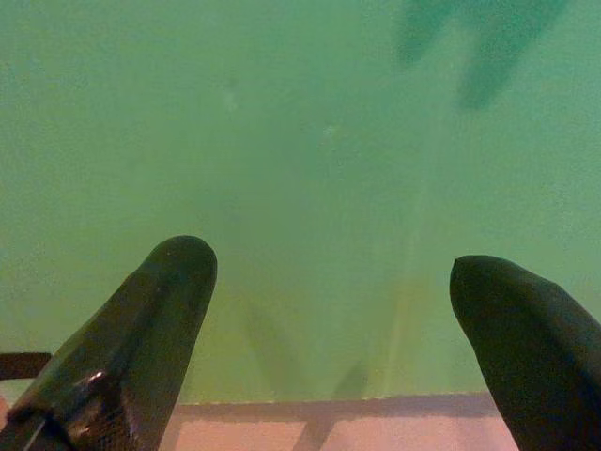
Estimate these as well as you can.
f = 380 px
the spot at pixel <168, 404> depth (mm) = 73
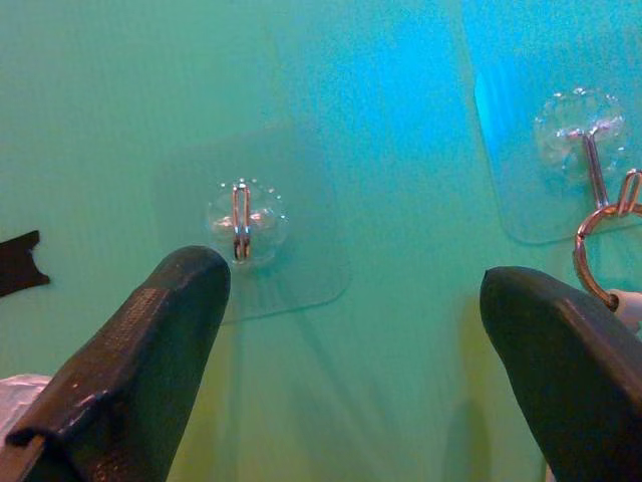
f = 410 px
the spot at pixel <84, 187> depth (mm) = 132
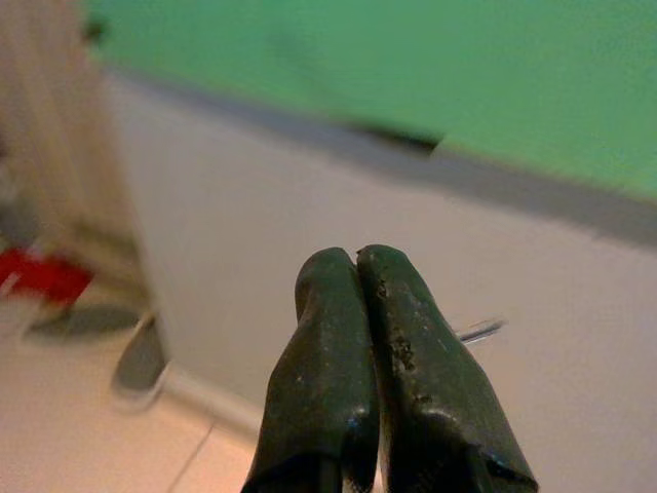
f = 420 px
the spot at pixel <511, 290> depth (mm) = 412
